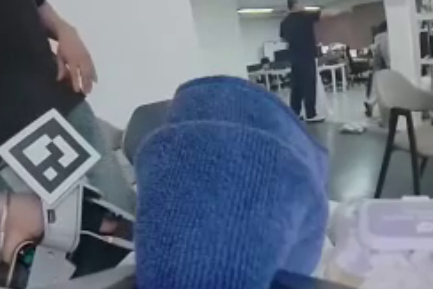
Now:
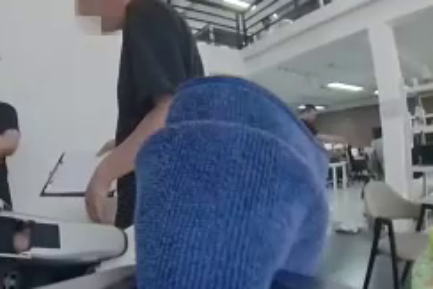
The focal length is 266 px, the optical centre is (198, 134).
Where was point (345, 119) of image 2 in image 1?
[341, 22]
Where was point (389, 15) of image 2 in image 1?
out of view
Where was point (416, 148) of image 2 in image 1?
[424, 38]
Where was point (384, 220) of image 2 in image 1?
[400, 111]
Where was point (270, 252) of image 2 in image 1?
on the gripper
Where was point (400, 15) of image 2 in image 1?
out of view
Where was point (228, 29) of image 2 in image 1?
out of view
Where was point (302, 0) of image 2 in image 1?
out of view
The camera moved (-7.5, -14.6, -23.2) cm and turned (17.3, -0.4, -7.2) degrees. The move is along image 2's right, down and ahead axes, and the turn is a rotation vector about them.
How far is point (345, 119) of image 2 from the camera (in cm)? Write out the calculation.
Match in image 1: (341, 22)
Lens distortion: too large to triangulate
Depth by eye ≈ 706.7 cm
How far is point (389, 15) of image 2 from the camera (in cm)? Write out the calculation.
Match in image 1: out of view, so can't triangulate
Depth by eye ≈ 241.4 cm
